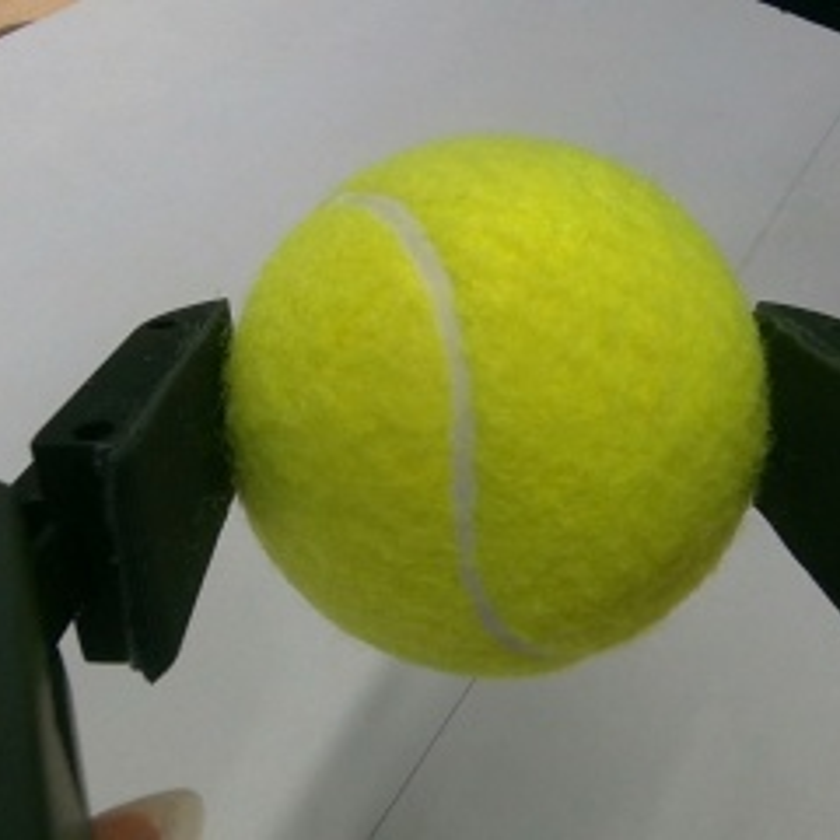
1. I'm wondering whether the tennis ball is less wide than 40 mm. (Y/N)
N
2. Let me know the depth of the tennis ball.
77 mm
